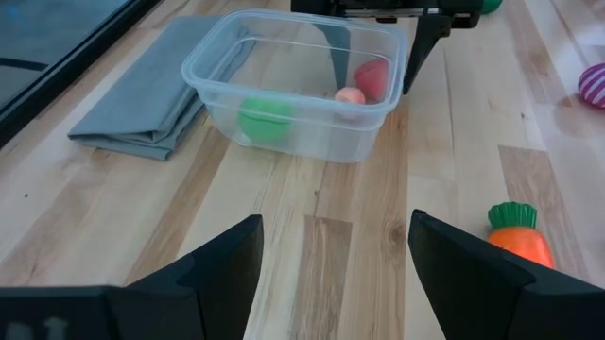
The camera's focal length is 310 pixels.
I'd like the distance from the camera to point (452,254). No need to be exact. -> 0.08 m
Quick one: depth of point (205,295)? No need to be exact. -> 0.06 m
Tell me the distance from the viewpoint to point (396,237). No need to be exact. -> 0.25 m
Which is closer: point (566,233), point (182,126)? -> point (566,233)
